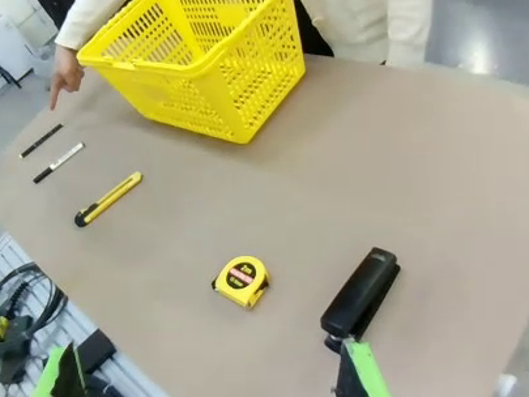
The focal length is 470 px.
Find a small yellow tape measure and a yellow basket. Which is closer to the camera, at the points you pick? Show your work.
Small yellow tape measure: pixel (243, 281), depth: about 56.6 cm
Yellow basket: pixel (161, 46), depth: about 91.5 cm
Depths: 56.6 < 91.5
Closer to the camera: small yellow tape measure
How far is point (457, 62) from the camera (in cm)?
189.9
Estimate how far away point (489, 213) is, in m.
0.488
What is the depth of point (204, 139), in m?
0.810
